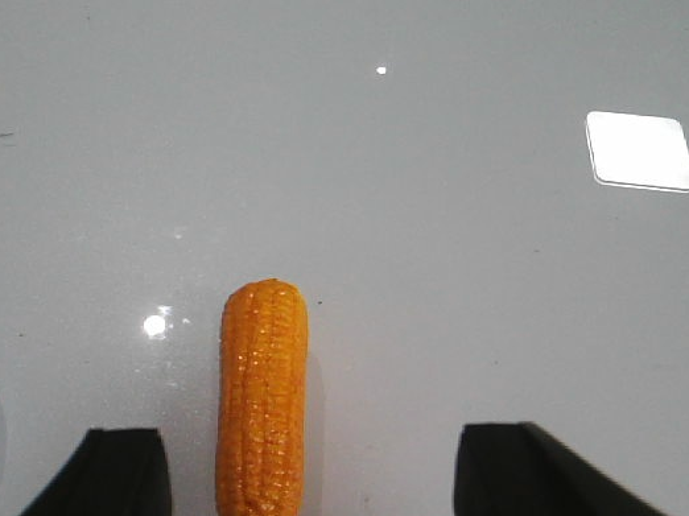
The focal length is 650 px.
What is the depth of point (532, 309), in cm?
36.7
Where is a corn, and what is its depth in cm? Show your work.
Position in the image: (264, 318)
Edges: (219, 423), (302, 425)
Span in the image = √((302 − 219)² + (425 − 423)²) = 83 px
True span ≈ 3.7 cm
Distance = focal length × true span / span in the image = 650 × 3.7 / 83 = 29.0 cm
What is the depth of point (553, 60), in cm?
49.0
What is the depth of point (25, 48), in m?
0.48
